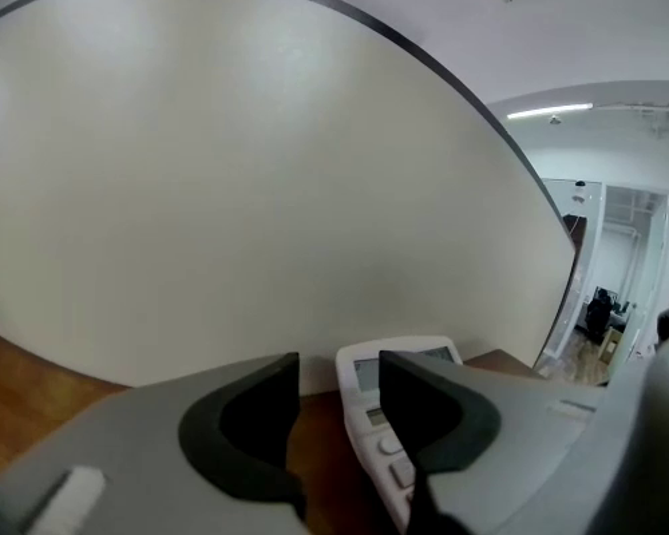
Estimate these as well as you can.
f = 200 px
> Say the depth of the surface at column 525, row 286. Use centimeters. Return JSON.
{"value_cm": 24.3}
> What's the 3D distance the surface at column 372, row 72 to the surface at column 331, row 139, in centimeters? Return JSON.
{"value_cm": 5.4}
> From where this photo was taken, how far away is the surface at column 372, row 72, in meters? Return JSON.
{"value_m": 0.089}
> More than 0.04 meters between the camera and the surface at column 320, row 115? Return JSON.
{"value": true}
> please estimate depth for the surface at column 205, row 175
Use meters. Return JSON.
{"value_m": 0.080}
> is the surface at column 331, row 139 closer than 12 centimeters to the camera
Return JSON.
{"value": true}
